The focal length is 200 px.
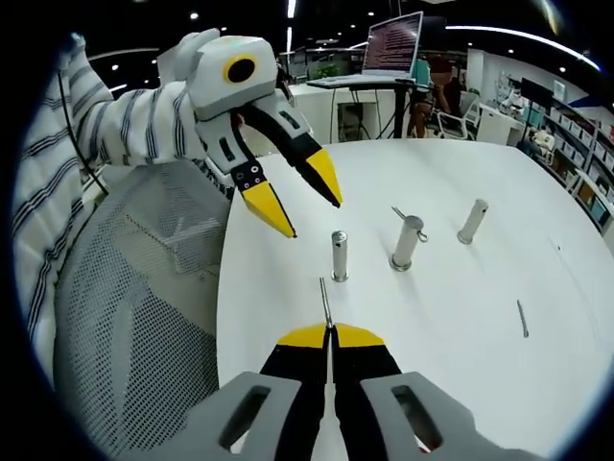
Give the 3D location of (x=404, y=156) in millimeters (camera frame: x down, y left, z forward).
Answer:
(-183, -197, 419)

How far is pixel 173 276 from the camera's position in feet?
0.686

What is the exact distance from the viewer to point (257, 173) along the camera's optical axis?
144 mm

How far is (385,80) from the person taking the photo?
0.394 metres

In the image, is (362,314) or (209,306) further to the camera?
(209,306)

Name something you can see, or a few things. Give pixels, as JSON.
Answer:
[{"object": "cotter pin", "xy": [325, 300]}, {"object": "mesh chair", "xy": [144, 318]}]

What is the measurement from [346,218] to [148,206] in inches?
11.10

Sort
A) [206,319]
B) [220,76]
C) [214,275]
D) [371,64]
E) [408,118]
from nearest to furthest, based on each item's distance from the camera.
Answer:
[220,76] → [206,319] → [214,275] → [371,64] → [408,118]

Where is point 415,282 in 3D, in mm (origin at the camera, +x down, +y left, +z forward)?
(52, -105, 201)

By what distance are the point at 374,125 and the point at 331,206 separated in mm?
1972

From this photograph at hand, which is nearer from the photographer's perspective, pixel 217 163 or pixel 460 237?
pixel 217 163

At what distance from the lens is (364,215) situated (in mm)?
284

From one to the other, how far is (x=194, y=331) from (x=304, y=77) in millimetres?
4566

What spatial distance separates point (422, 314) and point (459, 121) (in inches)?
90.03

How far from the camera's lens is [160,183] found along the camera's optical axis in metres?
0.223

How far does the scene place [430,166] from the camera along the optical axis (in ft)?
1.254

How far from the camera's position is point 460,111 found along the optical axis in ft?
4.911

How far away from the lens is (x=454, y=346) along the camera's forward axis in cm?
14.4
